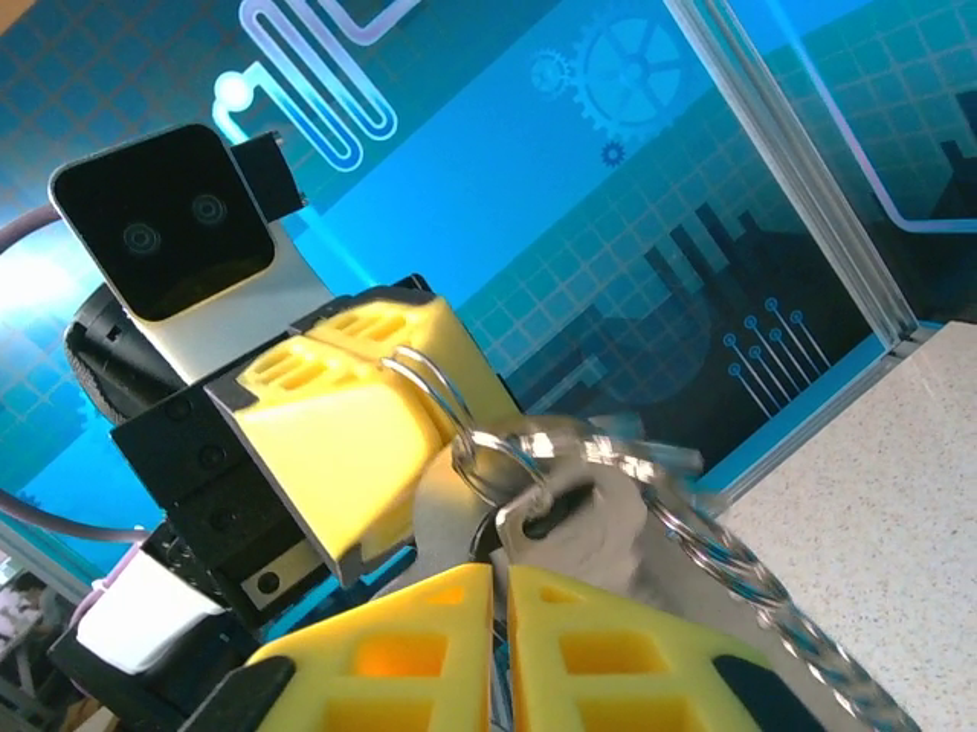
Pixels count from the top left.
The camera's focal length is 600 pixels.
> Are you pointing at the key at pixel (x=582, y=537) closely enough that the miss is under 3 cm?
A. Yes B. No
A
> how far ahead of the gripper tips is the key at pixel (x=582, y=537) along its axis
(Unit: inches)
0.3 in
